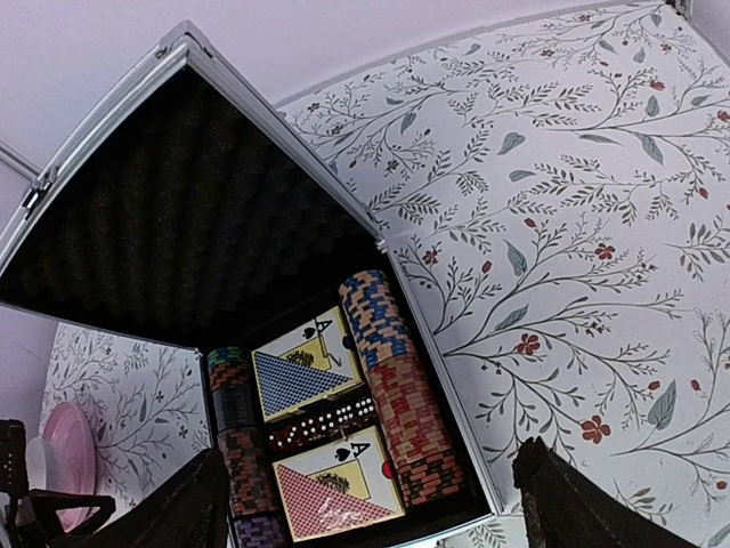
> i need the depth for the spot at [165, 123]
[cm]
14.9 centimetres
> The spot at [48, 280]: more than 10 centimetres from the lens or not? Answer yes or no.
yes
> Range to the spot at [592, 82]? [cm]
31.2 centimetres
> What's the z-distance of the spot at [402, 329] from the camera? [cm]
25.8 centimetres
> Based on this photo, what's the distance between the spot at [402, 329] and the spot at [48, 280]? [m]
0.237 metres
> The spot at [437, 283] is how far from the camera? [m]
0.300 metres
